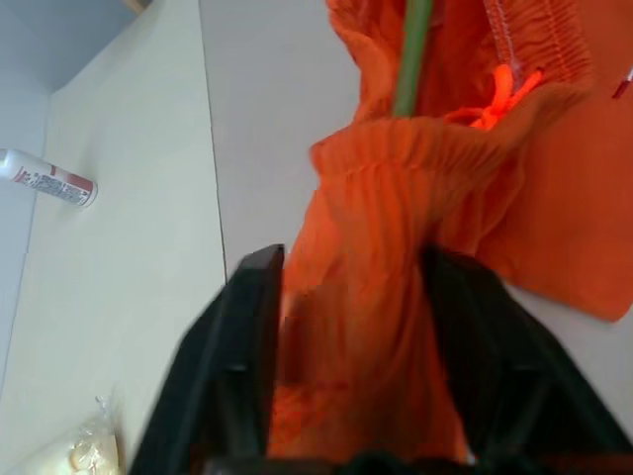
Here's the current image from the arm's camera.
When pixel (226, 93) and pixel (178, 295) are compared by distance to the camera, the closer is pixel (178, 295).
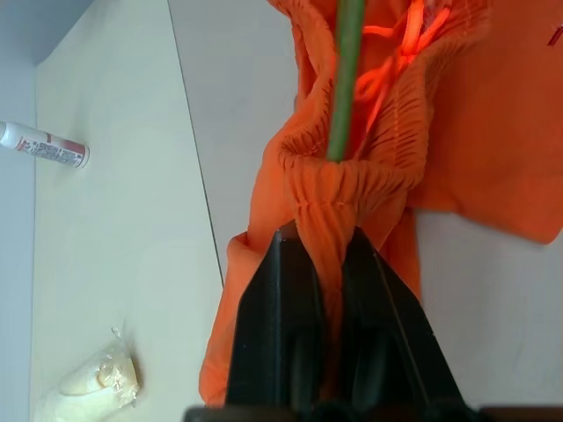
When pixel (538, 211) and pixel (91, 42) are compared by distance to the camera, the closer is pixel (538, 211).
